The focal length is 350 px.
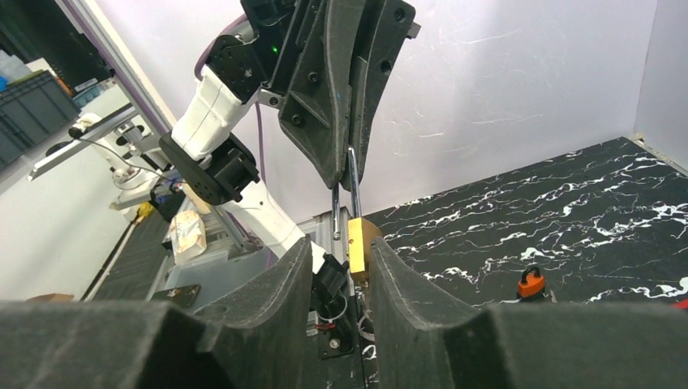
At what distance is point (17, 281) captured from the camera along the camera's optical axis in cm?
193.9

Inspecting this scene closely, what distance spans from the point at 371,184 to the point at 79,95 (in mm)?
2905

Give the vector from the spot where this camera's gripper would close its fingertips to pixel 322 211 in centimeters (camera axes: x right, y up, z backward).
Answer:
(-6.0, -1.7, -82.9)

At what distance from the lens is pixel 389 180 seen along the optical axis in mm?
911

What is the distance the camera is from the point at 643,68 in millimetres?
767

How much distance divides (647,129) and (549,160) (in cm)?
21.9

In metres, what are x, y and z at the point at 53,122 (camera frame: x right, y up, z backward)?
(-2.014, 0.521, -2.401)

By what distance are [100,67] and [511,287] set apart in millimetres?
874

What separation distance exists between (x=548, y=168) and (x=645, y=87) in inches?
10.37

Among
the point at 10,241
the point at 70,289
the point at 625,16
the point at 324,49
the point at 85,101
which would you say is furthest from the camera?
the point at 85,101

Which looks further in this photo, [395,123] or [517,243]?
[395,123]

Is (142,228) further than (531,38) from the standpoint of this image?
Yes

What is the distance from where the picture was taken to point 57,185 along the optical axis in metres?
2.32

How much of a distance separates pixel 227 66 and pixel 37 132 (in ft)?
8.92

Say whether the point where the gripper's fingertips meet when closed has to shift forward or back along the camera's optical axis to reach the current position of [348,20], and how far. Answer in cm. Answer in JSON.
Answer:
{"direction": "forward", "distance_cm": 5.3}

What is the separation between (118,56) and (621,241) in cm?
99.8

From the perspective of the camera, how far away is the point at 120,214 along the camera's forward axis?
2.79m

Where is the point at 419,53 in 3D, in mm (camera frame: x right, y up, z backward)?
(157, 303, -730)

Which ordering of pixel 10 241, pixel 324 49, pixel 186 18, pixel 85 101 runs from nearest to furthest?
pixel 324 49
pixel 186 18
pixel 10 241
pixel 85 101

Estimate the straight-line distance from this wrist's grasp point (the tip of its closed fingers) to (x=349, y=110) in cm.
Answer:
8.3

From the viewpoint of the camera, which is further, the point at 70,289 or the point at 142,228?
the point at 142,228

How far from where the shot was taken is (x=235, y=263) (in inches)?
37.19

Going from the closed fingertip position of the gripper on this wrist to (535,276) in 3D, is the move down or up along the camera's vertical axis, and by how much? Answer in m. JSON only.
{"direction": "down", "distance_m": 0.113}

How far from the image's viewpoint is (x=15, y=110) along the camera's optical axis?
2.17 metres

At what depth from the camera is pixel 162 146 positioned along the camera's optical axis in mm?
493

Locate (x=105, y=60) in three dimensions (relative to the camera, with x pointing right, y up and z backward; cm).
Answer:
(-45.3, 26.1, -65.9)

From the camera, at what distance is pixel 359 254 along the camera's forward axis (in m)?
0.15
